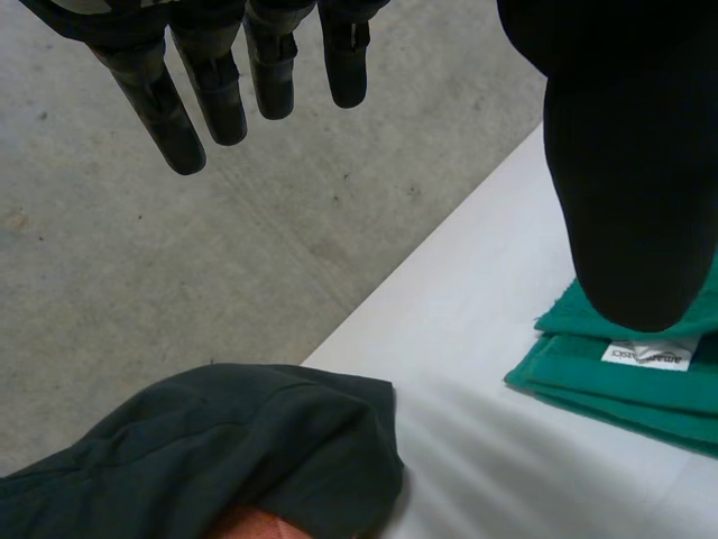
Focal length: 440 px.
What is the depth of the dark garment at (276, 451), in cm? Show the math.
Physical span: about 20.9 cm
Edge pixels: (60, 451), (396, 451)
Span in the image = 396 - 60 = 336 px
Distance from the camera = focal length * physical span / span in the image = 440 * 20.9 / 336 = 27.4 cm
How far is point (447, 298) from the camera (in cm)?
49.7
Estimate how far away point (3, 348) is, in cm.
56.6
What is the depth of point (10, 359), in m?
0.568
